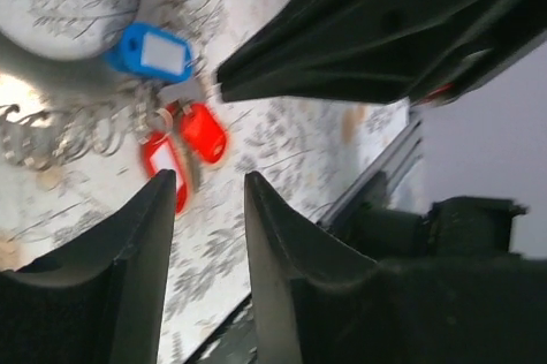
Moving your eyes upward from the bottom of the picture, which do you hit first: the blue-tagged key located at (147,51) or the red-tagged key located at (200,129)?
the red-tagged key
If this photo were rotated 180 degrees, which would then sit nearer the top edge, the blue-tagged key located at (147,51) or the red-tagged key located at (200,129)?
the red-tagged key
